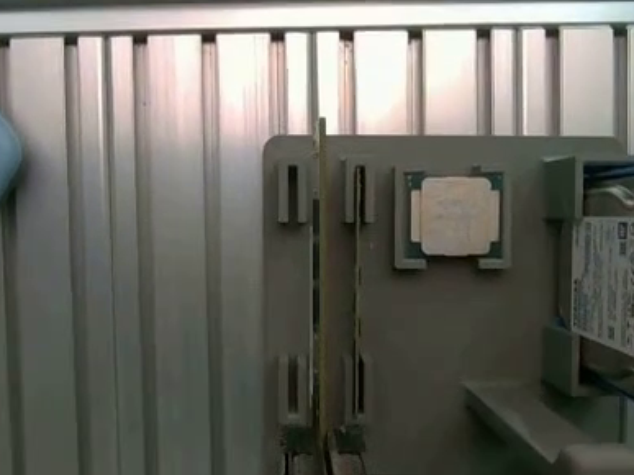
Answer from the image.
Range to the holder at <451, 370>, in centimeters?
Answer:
37.3
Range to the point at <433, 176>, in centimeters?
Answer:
36.3
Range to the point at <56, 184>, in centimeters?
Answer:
36.8
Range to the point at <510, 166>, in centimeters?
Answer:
37.3
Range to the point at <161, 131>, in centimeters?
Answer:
37.2
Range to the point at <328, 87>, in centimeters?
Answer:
37.6
